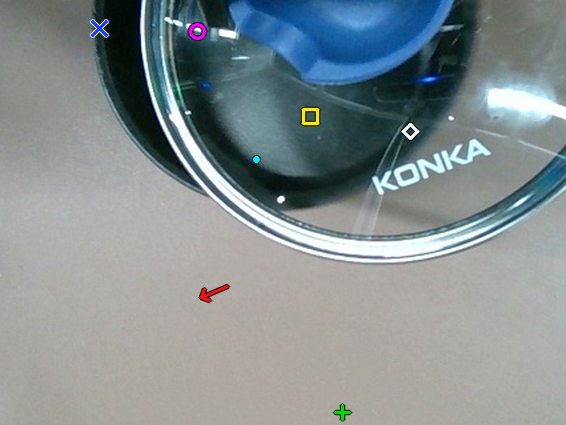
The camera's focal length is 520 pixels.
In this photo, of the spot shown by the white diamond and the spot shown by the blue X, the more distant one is the spot shown by the blue X.
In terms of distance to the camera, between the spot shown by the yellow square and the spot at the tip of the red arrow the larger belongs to the spot at the tip of the red arrow.
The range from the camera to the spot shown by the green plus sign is 32 centimeters.
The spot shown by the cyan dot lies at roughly 22 centimeters from the camera.
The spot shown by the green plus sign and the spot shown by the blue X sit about 26 centimeters from each other.
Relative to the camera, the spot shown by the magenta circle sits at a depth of 20 centimeters.
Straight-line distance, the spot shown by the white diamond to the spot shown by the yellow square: 5 centimeters.
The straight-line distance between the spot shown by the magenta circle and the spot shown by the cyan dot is 6 centimeters.
